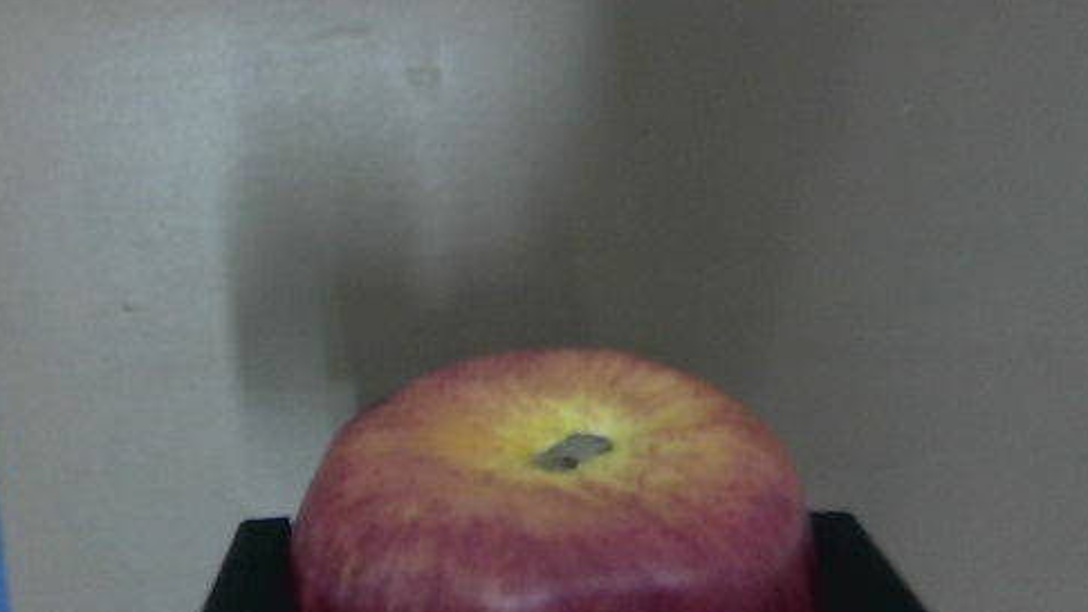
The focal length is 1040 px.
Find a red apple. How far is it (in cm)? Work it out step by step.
Pixel: (548, 532)
Opposite edges: (294, 533), (810, 533)
Size in the image = 810 − 294 = 516 px
Real size ≈ 6.7 cm
Distance = focal length × real size ÷ size in the image = 1040 × 6.7 ÷ 516 = 13.5 cm
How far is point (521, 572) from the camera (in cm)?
11.8
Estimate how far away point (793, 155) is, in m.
0.166
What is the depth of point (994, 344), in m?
0.174
